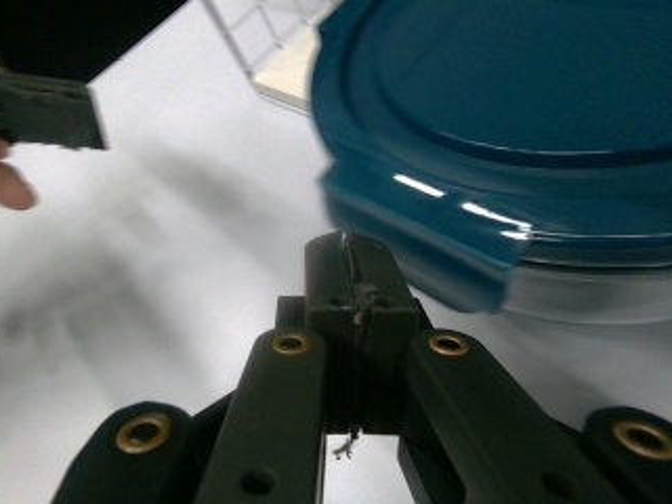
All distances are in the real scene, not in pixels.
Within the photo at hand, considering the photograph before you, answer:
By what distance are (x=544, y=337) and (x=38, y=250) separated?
0.295 metres

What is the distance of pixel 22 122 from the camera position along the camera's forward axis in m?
0.159

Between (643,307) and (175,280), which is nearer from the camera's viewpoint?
(643,307)

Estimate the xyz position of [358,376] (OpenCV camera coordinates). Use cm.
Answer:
(0.4, 2.2, 8.0)

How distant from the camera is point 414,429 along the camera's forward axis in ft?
0.244

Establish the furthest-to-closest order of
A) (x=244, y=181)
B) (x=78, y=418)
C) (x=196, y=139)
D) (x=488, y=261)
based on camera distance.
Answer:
(x=196, y=139)
(x=244, y=181)
(x=78, y=418)
(x=488, y=261)

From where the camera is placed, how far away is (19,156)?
1.230ft

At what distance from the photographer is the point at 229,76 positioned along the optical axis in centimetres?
32.4

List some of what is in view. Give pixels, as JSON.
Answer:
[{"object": "container", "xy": [570, 116]}]

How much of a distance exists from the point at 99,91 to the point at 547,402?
0.417 meters

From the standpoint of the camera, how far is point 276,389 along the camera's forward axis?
0.061 meters

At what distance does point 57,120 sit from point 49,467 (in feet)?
0.484

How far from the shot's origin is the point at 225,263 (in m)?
0.222

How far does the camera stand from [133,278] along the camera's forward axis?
23.9 centimetres

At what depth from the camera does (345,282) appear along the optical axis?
0.274ft

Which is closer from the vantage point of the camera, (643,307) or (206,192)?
(643,307)

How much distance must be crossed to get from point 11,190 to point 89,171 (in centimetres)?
15.5

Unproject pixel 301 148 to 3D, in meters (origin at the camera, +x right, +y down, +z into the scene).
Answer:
(-0.020, -0.058, 0.252)
